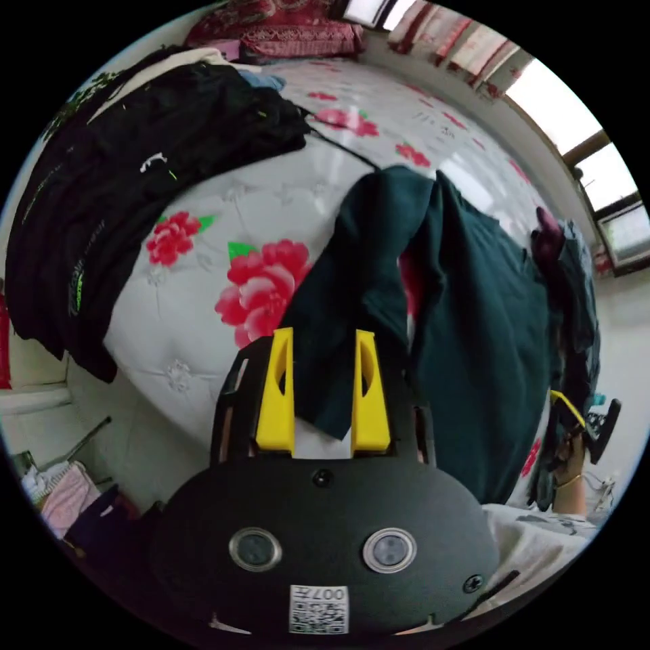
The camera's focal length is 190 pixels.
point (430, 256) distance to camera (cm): 21.1
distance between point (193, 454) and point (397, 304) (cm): 28.3
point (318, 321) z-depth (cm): 19.3
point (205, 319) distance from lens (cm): 17.7
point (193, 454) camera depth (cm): 15.4
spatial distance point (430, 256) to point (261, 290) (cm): 20.9
